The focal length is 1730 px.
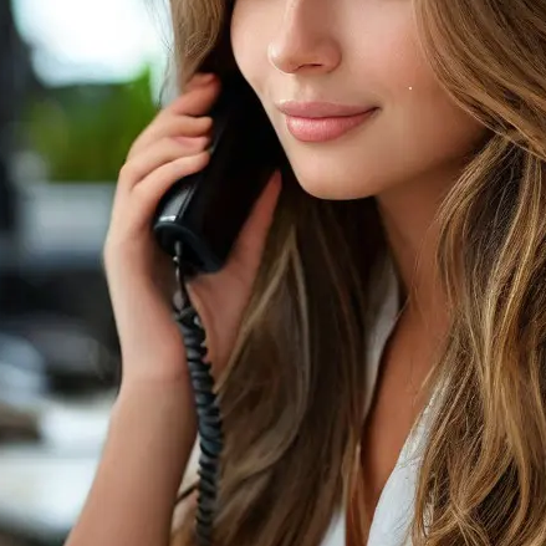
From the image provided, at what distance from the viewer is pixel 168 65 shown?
152cm

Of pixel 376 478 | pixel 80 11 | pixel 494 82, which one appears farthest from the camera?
pixel 80 11

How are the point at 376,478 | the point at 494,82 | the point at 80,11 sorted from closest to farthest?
the point at 494,82 → the point at 376,478 → the point at 80,11

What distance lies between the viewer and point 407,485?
4.11 ft

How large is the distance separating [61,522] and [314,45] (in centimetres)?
99

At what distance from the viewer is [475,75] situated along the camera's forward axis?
1.15 m

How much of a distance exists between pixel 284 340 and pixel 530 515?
1.20 ft

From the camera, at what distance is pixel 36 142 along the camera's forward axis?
17.8 ft

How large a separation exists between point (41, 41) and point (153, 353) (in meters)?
5.13

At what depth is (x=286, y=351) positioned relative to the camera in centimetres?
144

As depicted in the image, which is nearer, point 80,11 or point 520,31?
point 520,31

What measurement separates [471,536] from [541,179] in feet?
0.82

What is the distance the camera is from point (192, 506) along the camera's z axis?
1436 mm

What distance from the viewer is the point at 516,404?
1.14 meters

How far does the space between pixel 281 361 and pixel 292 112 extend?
0.27 meters

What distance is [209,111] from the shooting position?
1.46 metres

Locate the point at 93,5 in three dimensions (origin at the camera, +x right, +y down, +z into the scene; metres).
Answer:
(-0.66, -0.98, 6.40)

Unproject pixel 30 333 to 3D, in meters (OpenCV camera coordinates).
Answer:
(-0.45, 0.11, 3.26)

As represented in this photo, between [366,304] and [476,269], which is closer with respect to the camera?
[476,269]

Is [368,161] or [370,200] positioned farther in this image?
[370,200]

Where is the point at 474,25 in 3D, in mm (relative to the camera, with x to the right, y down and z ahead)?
(134, -165, 1142)

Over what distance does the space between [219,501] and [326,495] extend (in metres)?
0.10

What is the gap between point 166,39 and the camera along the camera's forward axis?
1.50m
